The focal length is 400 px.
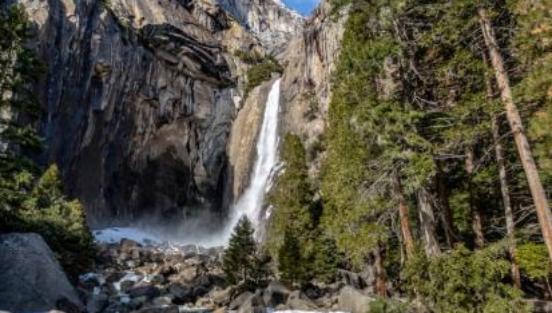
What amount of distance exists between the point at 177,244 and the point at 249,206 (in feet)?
35.3

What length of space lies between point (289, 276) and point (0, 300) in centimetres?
1256

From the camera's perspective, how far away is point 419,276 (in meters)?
12.3

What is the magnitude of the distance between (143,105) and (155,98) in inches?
73.6

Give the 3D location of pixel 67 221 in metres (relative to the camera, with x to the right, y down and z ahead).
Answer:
(-12.01, 3.74, 22.07)

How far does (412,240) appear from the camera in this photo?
47.7ft

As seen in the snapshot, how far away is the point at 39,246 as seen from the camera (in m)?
13.4

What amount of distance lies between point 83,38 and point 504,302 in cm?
4490

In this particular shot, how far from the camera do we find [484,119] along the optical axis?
1392 cm

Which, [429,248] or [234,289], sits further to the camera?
[234,289]

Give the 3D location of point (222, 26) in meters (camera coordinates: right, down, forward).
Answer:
(-9.83, -23.48, 72.78)

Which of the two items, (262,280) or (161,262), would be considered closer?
(262,280)

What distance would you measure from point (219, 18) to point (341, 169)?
6381cm

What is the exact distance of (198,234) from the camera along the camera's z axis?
47545 millimetres

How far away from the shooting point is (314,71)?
3896cm

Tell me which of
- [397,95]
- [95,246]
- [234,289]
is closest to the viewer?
[397,95]

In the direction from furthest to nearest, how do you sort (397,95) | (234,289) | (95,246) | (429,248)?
(95,246) > (234,289) > (397,95) > (429,248)

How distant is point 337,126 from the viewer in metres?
18.3

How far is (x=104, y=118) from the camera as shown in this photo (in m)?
44.7

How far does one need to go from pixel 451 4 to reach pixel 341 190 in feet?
23.9

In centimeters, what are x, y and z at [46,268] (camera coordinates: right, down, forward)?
(-782, 379, 1292)

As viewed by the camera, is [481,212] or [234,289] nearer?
[481,212]

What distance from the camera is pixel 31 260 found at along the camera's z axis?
12694mm
